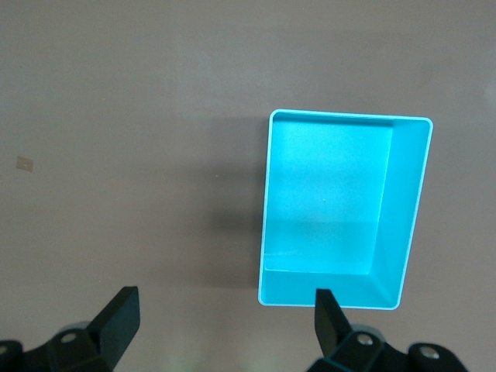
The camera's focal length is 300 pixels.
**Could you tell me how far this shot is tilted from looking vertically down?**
About 13 deg.

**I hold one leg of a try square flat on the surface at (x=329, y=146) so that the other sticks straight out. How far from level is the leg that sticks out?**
About 89 deg.

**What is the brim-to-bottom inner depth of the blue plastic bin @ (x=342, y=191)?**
About 99 millimetres.

